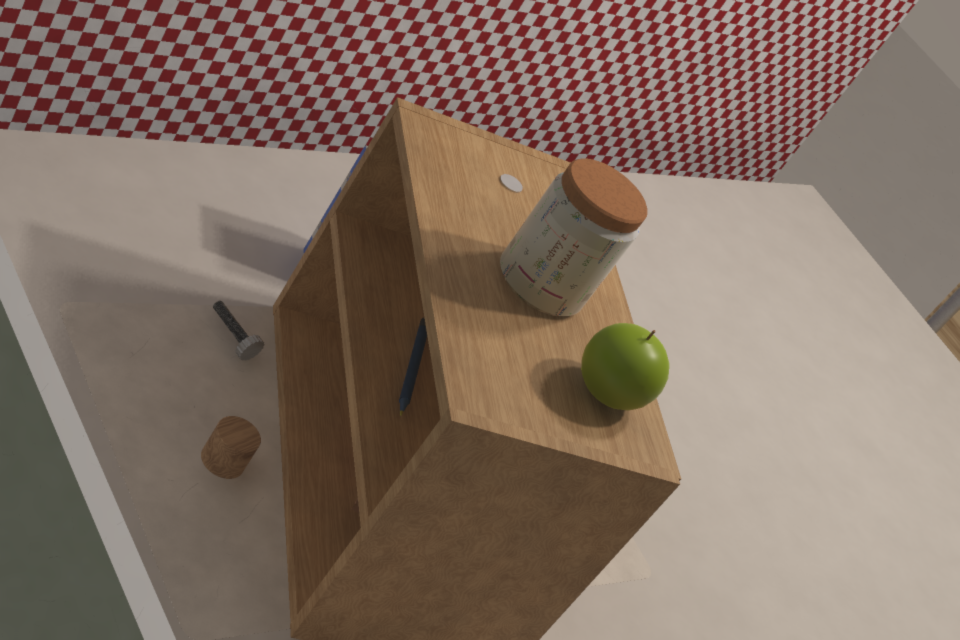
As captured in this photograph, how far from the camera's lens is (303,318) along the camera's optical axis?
1.566 m

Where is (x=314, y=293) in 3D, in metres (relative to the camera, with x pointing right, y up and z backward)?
(-0.173, 0.028, -1.555)

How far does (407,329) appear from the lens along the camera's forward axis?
4.613 ft

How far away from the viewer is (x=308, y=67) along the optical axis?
1.820 metres

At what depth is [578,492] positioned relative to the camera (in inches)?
47.02

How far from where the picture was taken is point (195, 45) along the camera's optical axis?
170.3 centimetres

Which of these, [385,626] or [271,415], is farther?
[271,415]

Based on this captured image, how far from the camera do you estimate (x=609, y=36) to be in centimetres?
206.3

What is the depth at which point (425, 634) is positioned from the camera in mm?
1300

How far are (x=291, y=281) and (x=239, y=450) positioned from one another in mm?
255

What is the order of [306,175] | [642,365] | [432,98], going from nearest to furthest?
[642,365], [306,175], [432,98]

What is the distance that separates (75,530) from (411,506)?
30.8cm

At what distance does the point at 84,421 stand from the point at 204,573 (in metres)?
0.181

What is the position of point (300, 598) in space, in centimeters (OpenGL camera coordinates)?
(-15.6, -24.2, -129.4)

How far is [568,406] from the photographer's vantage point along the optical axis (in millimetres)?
1204

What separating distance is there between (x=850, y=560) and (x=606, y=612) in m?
0.427

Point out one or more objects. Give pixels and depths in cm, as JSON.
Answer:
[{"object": "pen", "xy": [413, 366], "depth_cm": 135.4}, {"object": "cylinder", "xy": [230, 447], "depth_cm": 134.3}]

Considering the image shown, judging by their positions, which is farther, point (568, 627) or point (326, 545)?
point (568, 627)
